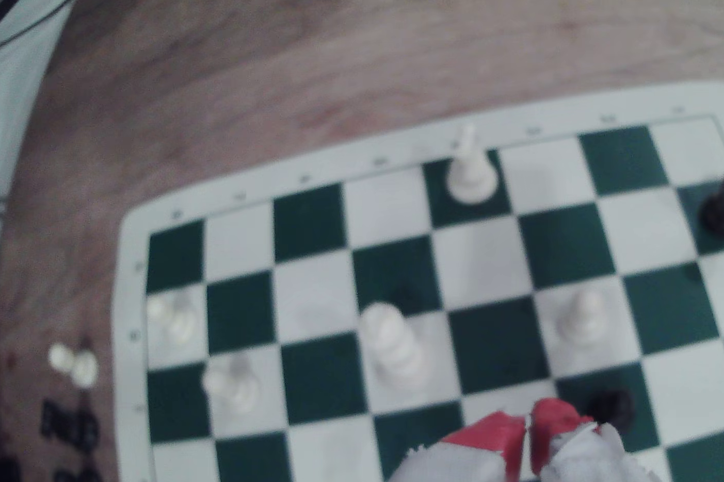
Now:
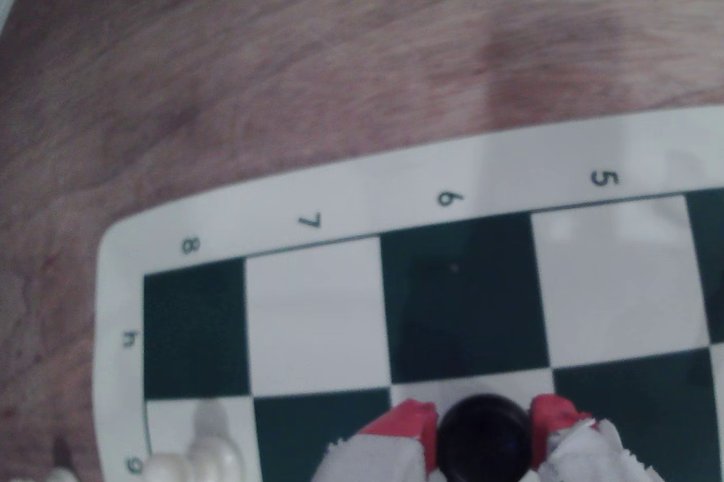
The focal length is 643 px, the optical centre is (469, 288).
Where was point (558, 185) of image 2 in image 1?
[360, 169]
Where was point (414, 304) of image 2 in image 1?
[288, 230]
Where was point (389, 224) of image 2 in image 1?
[278, 195]
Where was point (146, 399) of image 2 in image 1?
[146, 300]
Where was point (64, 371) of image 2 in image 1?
[93, 295]
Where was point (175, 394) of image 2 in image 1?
[163, 292]
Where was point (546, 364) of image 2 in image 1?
[350, 250]
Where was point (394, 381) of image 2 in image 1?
[277, 266]
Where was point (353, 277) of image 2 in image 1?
[260, 221]
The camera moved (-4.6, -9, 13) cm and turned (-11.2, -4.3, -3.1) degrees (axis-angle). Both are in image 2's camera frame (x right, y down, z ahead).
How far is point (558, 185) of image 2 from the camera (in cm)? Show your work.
Same point in image 1: (360, 169)
Lens distortion: small
Without the rotation = (360, 169) rotated by (11.2, 4.3, 3.1) degrees = (415, 29)
Disparity in y = 29 - 185 = -156 px
Pixels from centre = 29 - 288 = -259 px
Depth = (focal length * move down - pixels from centre * move ahead) / disparity = (643 * (-9) - (-259) * 13) / (-156) = (-5787 - (-3367)) / (-156) = -2420 / (-156) = 15.5 cm
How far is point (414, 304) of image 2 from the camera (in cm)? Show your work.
Same point in image 1: (288, 230)
Lens distortion: too large to triangulate
Estimated depth: about 15.1 cm
